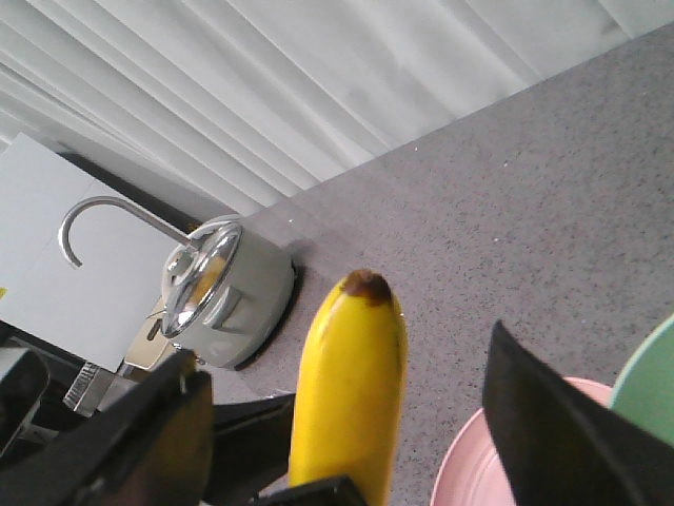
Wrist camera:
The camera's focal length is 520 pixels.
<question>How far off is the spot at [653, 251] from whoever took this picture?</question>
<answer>Roughly 0.418m from the viewpoint.</answer>
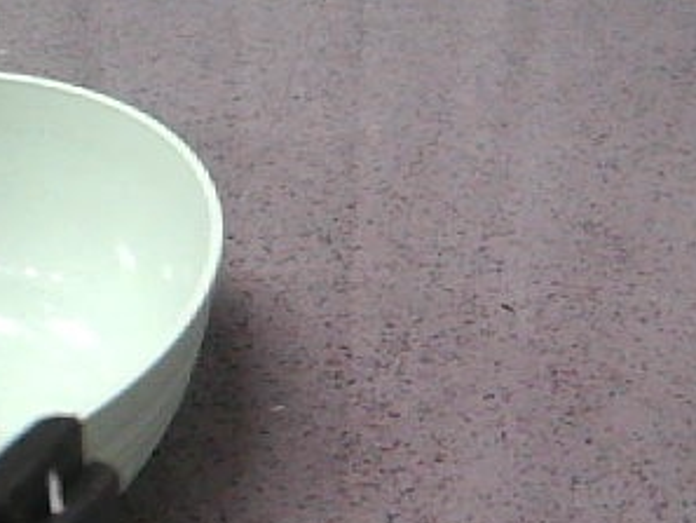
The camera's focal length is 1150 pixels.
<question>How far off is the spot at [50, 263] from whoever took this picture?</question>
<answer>Roughly 0.428m from the viewpoint.</answer>
